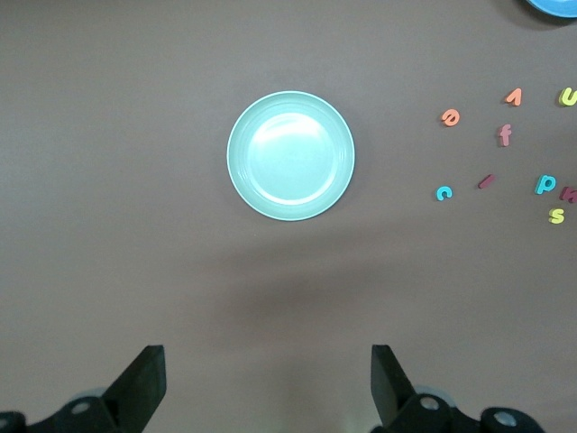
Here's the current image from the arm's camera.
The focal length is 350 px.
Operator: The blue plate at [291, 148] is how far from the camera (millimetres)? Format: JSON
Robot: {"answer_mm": 558}
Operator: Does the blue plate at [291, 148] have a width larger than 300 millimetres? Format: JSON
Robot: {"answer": false}
